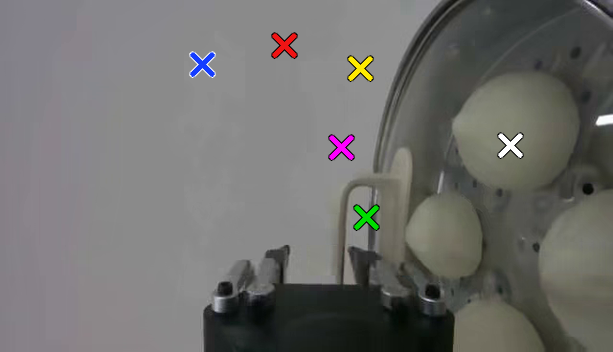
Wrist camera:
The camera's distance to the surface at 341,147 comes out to 520 millimeters.
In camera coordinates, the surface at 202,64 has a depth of 497 millimeters.
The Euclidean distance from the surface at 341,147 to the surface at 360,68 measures 132 millimeters.
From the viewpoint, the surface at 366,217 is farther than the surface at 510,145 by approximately 344 millimeters.
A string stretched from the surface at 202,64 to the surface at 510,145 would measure 452 millimeters.
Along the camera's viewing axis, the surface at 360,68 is 510 millimeters out.
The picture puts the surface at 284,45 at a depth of 501 millimeters.
